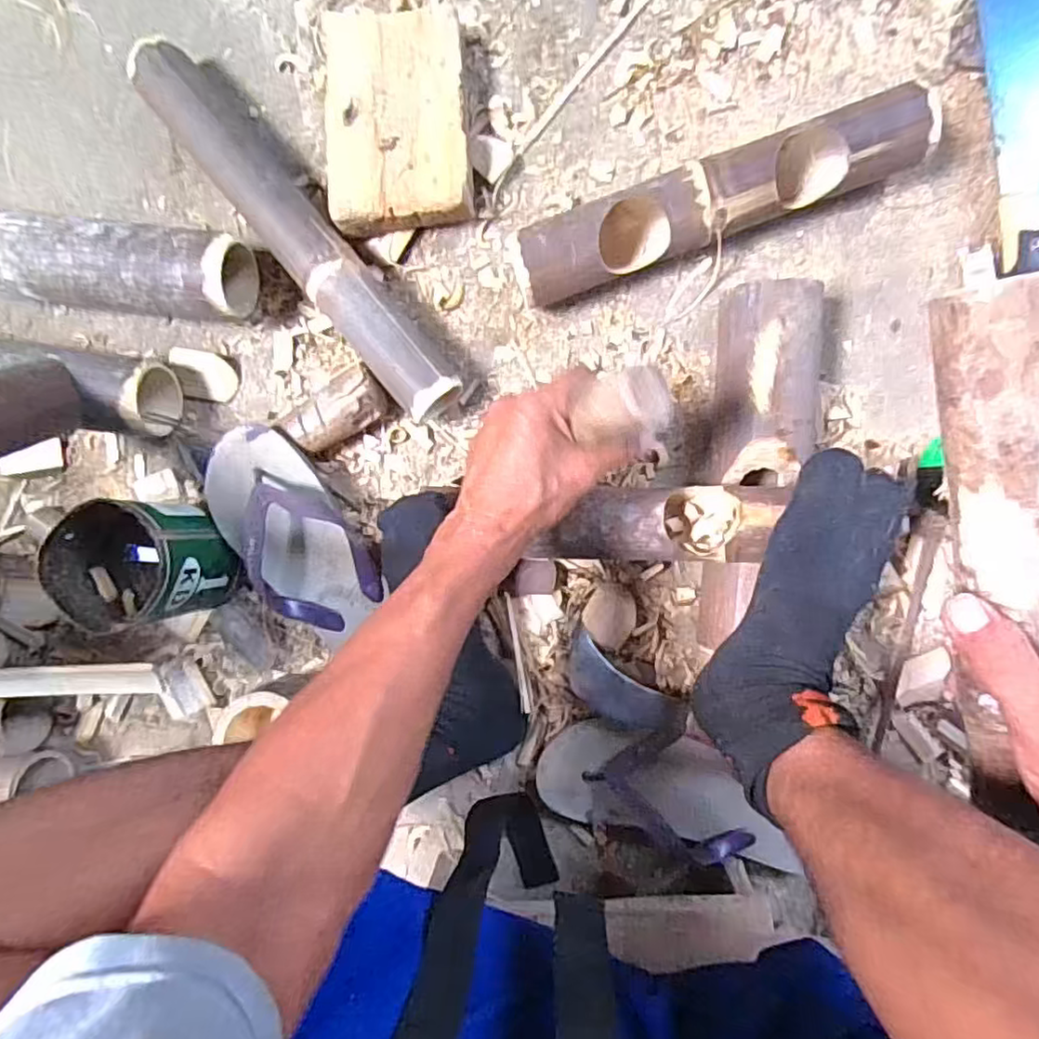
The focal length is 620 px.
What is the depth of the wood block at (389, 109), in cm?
51.8
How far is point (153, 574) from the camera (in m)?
0.481
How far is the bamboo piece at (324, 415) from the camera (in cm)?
54.7
